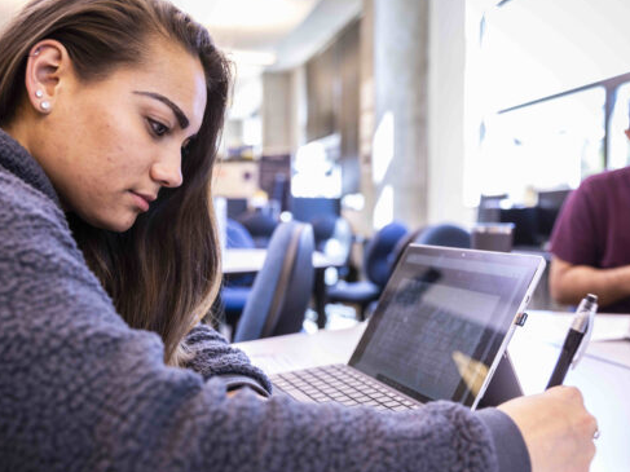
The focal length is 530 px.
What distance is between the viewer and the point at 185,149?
0.90 m

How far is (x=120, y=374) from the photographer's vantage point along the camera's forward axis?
34 cm

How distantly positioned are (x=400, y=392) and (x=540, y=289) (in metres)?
2.50

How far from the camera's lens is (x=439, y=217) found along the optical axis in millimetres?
4967

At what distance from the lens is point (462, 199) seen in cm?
453

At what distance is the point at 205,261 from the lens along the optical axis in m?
0.95

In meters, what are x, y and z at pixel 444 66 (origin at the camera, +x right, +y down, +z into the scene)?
(1.21, -1.59, 4.92)

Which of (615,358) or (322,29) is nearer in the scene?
(615,358)

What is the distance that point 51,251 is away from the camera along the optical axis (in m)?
0.38

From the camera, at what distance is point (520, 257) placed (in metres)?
0.65

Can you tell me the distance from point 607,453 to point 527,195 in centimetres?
328

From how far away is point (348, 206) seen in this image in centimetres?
675

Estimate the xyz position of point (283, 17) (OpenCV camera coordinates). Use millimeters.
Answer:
(-395, -2807, 6837)

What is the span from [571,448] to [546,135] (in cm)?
347

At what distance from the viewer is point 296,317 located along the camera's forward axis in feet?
5.37

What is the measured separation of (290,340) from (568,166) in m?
2.93

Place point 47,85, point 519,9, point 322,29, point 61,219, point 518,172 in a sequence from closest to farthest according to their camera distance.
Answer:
point 61,219
point 47,85
point 519,9
point 518,172
point 322,29

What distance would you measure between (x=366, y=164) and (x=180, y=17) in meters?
4.82

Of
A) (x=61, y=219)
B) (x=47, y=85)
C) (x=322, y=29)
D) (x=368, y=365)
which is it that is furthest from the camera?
(x=322, y=29)

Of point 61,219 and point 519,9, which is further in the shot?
point 519,9

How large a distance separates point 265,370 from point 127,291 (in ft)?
0.87

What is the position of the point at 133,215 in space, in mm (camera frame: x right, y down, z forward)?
(-231, -27, 694)
